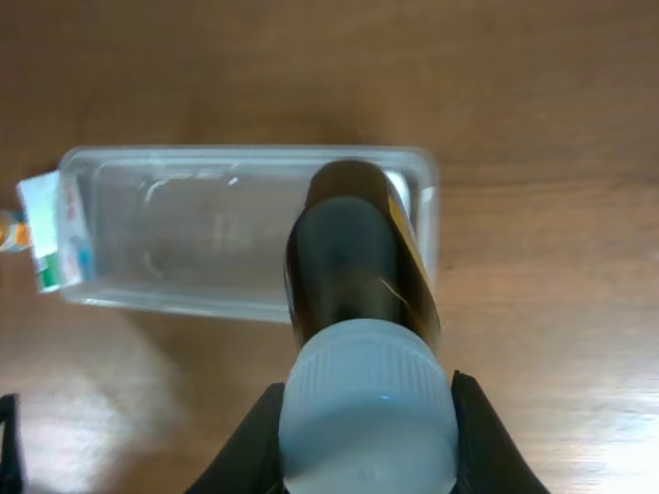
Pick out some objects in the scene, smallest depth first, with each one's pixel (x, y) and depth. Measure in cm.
- clear plastic container: [192, 230]; 47.5 cm
- white green packet: [38, 195]; 47.8 cm

